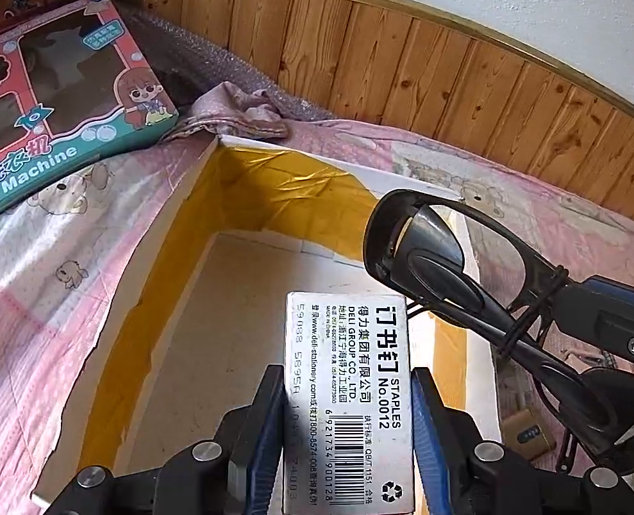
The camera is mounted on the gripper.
The point at (84, 145) sits 37.7 cm from the camera.
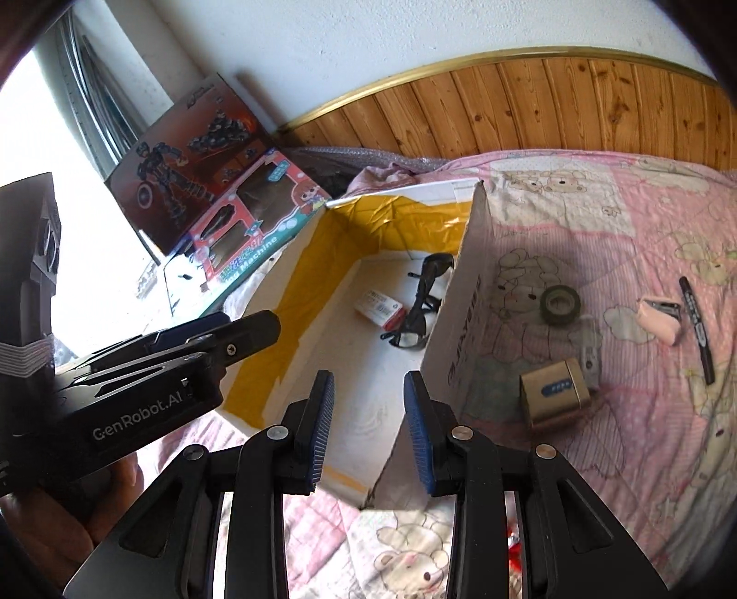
The point at (565, 397) sits 16.4 cm from the camera.
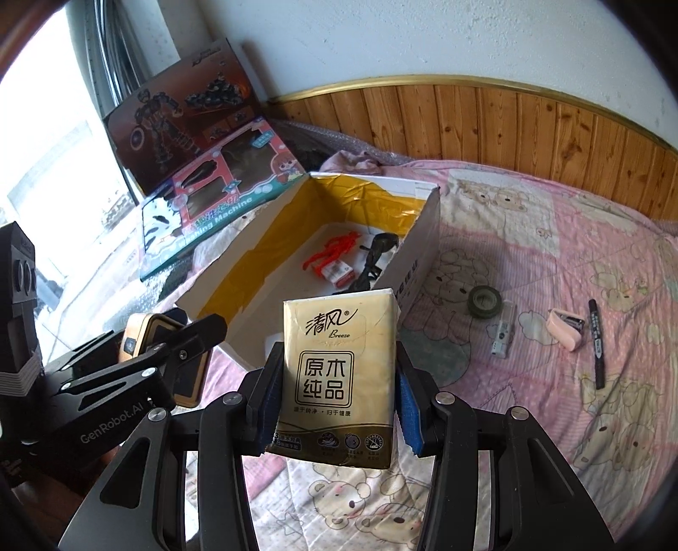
The point at (234, 417) sits 6.7 cm from the camera.
